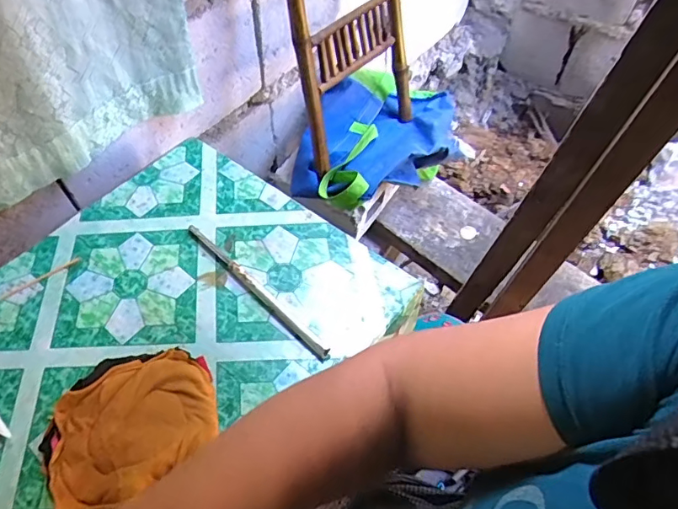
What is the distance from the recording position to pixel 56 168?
63.3 cm

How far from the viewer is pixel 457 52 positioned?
1.406 meters

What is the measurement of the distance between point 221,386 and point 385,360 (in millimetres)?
225

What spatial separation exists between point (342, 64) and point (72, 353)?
620mm

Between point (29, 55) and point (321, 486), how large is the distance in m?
0.544

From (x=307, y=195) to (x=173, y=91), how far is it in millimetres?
298

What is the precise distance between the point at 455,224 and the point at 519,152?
1.647ft

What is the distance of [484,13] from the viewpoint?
140.5 centimetres

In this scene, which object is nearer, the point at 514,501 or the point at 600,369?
the point at 600,369

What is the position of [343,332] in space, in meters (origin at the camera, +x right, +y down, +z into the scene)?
(0.004, 0.081, 0.525)

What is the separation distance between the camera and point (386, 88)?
1027mm

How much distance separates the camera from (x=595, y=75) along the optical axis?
1.375 meters

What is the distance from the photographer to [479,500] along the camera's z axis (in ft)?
0.993

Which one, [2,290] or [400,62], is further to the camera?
[400,62]

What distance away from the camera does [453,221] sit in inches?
40.32

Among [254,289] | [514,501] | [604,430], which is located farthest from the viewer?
[254,289]

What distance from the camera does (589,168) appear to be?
0.591m

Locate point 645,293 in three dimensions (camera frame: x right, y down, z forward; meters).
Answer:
(0.148, 0.019, 0.257)

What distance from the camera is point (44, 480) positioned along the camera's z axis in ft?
1.422

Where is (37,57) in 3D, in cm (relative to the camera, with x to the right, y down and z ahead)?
(-34.3, -22.4, 54.4)

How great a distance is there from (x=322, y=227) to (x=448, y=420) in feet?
1.137

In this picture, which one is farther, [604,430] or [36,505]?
[36,505]

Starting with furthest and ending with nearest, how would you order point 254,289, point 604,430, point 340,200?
point 340,200 → point 254,289 → point 604,430
